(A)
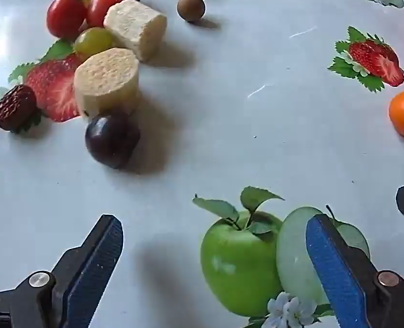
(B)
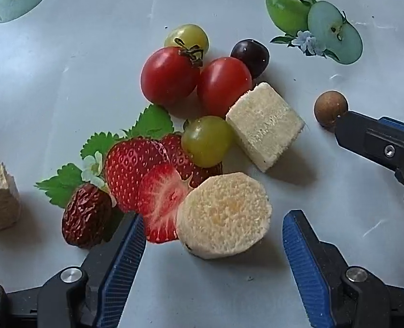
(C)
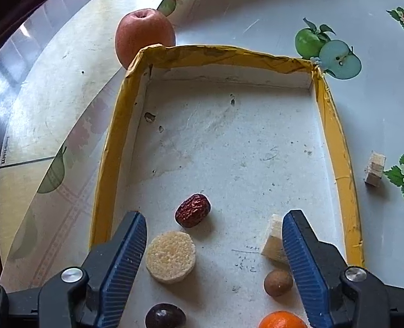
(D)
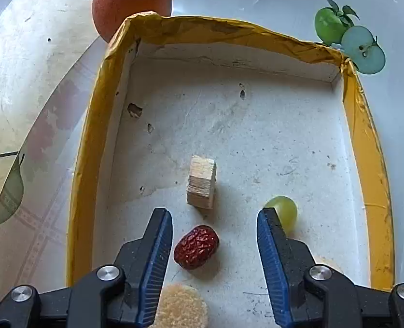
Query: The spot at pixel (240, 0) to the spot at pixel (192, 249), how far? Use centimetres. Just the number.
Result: 23.6
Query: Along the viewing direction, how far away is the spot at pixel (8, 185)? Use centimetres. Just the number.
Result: 15.4
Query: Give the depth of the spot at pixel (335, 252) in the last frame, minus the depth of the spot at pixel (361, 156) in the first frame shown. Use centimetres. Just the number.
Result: 2.6
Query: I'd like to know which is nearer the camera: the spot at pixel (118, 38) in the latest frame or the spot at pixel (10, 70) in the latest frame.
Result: spot at pixel (118, 38) in the latest frame
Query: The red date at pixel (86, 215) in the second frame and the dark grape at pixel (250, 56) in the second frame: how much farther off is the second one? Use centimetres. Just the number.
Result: 4.0
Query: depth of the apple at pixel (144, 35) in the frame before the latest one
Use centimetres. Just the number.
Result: 27.9
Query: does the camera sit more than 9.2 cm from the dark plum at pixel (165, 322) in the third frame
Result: yes
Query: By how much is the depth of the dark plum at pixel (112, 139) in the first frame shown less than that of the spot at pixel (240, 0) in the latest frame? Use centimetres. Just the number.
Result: 12.4
